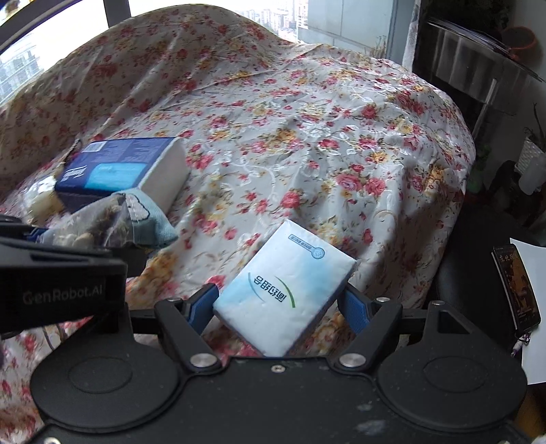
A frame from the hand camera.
What's the z-distance of pixel <216, 298> from the camera?
12.5cm
For my depth test, please say which of pixel <341, 168> and pixel <195, 259> is the farther object.
Pixel <341, 168>
As seen in the photo, which lies farther from the camera: pixel <446, 240> or pixel <227, 107>?
Pixel <227, 107>
When you look at this photo, can you tell me which of the two, pixel <255, 113> or pixel <222, 149>, is positioned farther away from the camera that took it?
Pixel <255, 113>
Estimate the true distance between pixel <222, 149> and pixel <227, 107>.
13.1cm
